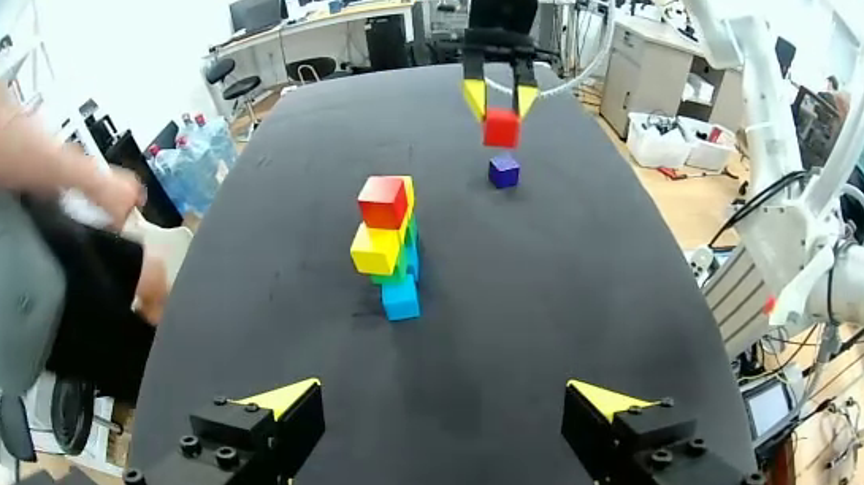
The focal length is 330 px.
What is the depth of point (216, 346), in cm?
30.0
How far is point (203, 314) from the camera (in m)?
0.325
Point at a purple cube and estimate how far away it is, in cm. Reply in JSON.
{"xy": [506, 168], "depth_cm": 40.1}
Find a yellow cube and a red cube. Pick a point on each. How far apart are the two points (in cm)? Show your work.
Yellow cube: at (374, 248), depth ≈ 25.6 cm
Red cube: at (382, 200), depth ≈ 24.5 cm
Offset across the image ≈ 3.6 cm
Depth offset = 25.6 - 24.5 = 1.1 cm
Straight-line distance = √(offset across the image² + depth offset²) = √(3.6² + 1.1²) = 3.8 cm
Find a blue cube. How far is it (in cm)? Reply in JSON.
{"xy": [400, 297], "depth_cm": 29.6}
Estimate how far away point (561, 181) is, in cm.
43.1
